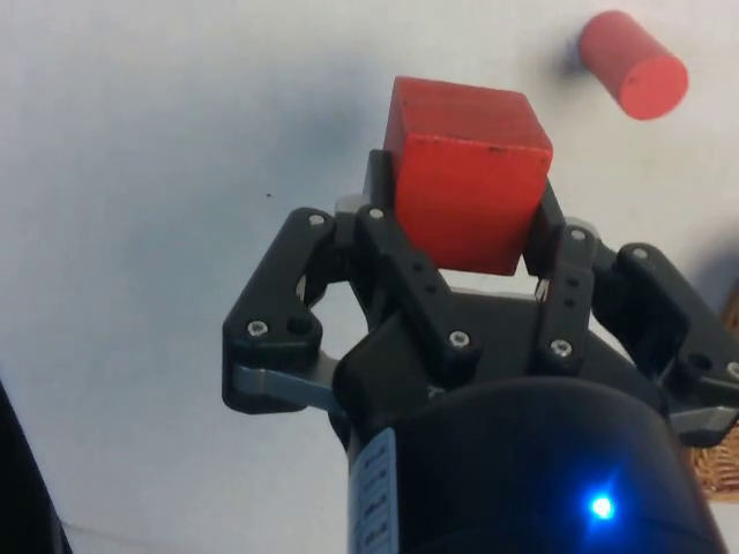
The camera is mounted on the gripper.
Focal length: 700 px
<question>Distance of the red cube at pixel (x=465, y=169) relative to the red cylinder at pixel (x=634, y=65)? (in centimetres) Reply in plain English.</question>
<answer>The real-world distance between the red cylinder at pixel (x=634, y=65) and the red cube at pixel (x=465, y=169) is approximately 14.5 centimetres.</answer>
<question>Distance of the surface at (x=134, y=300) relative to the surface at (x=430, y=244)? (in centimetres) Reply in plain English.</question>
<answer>The real-world distance between the surface at (x=430, y=244) and the surface at (x=134, y=300) is approximately 26.0 centimetres.</answer>
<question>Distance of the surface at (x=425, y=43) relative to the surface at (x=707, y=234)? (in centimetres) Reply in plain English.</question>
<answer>The real-world distance between the surface at (x=707, y=234) and the surface at (x=425, y=43) is approximately 20.5 centimetres.</answer>
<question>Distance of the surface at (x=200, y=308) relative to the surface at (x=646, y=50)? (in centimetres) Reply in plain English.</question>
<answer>The real-world distance between the surface at (x=646, y=50) and the surface at (x=200, y=308) is approximately 27.4 centimetres.</answer>
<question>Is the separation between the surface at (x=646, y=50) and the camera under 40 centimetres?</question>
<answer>Yes.</answer>
